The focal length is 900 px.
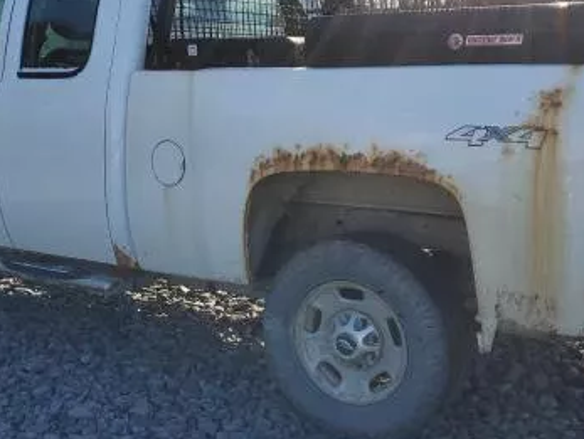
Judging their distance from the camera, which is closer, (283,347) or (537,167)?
(537,167)

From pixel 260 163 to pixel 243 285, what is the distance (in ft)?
1.99

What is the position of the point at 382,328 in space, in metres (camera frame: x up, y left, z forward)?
(-0.44, -0.36, 3.66)

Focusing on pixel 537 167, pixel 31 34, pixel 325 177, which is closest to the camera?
pixel 537 167

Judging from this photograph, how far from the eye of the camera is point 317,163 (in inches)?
141

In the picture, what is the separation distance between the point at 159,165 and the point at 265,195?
1.67ft

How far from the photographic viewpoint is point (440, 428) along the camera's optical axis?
3856 millimetres

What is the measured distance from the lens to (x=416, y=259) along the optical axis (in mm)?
3632

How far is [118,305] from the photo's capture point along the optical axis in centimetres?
557

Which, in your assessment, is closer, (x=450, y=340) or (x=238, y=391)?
(x=450, y=340)

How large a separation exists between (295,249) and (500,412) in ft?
3.77

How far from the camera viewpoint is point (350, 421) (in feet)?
12.2

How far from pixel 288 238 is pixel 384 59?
958 millimetres

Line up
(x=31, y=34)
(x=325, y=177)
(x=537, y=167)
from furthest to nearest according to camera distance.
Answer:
(x=31, y=34)
(x=325, y=177)
(x=537, y=167)

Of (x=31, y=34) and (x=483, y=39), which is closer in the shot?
(x=483, y=39)

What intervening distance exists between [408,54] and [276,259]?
114 centimetres

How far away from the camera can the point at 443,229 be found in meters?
3.68

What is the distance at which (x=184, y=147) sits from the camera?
153 inches

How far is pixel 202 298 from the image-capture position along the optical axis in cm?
568

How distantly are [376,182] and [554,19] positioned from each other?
3.04 ft

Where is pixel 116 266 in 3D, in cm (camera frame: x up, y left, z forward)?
(-23, 85, 437)

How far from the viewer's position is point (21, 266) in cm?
461

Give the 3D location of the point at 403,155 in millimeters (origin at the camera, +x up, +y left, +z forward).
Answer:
(239, -413, 3385)
